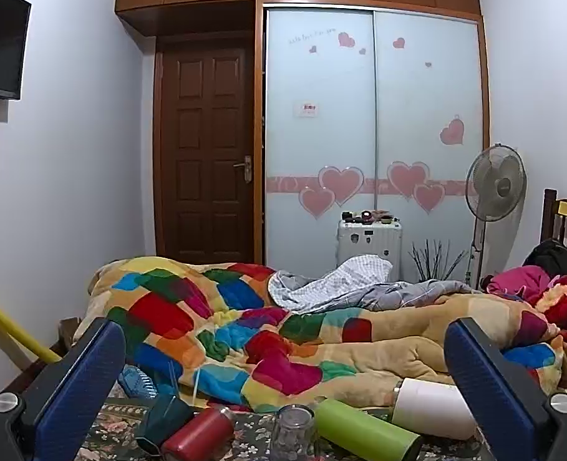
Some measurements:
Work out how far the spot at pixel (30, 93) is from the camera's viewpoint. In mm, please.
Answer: Roughly 1453 mm.
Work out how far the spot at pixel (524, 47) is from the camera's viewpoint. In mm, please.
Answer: Roughly 1715 mm.
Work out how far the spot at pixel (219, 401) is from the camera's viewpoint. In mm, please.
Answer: Roughly 807 mm.
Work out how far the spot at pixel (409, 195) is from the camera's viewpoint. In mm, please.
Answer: Roughly 2418 mm.
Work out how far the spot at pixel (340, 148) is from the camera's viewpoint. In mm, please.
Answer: Roughly 2401 mm.
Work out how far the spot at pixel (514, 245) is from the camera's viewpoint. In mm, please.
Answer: Roughly 2044 mm.
